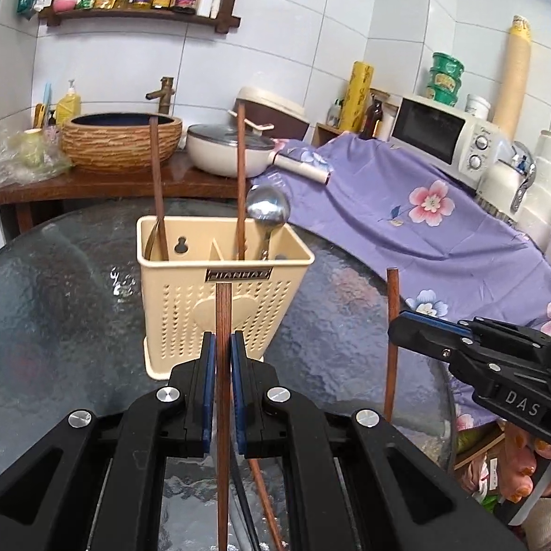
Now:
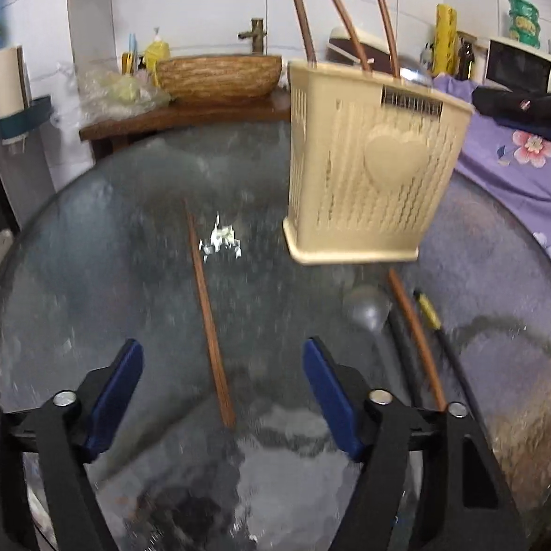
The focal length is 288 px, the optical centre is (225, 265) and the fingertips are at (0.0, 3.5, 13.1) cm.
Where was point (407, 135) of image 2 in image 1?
[234, 295]
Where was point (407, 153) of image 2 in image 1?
[235, 307]
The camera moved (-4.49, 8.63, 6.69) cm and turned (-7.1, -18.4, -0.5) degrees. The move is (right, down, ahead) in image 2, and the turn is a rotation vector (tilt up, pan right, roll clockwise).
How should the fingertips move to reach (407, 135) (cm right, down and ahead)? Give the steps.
Match in image 1: (234, 295)
Lens distortion: too large to triangulate
Depth ≈ 15.4 cm
Right of the camera ≈ 12.6 cm
Down from the camera ≈ -9.0 cm
From the fingertips = (right, down, depth) − fingertips = (12.6, -9.0, 15.4) − (0.0, 3.5, 13.1) = (12.6, -12.5, 2.3) cm
Between the fingers? no
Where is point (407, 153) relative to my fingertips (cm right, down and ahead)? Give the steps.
Match in image 1: (235, 307)
Lens distortion: too large to triangulate
Depth ≈ 16.3 cm
Right of the camera ≈ 13.0 cm
Down from the camera ≈ -8.0 cm
From the fingertips = (right, down, depth) − fingertips = (13.0, -8.0, 16.3) − (0.0, 3.5, 13.1) = (13.0, -11.5, 3.2) cm
Between the fingers? no
